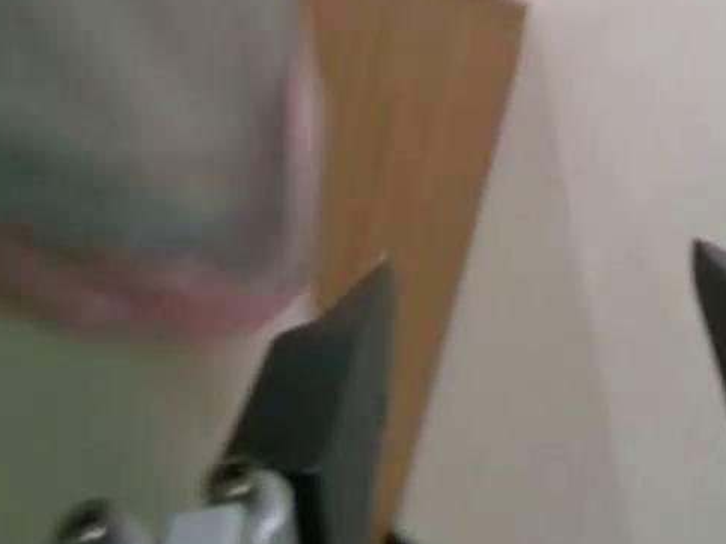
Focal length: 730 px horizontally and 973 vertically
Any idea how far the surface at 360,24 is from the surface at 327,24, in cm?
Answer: 3.0
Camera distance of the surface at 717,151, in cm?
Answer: 53.5
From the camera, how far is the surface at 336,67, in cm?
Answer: 38.7
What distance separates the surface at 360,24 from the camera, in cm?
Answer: 39.4
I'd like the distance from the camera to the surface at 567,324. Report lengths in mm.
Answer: 610
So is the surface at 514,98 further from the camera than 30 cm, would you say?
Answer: Yes
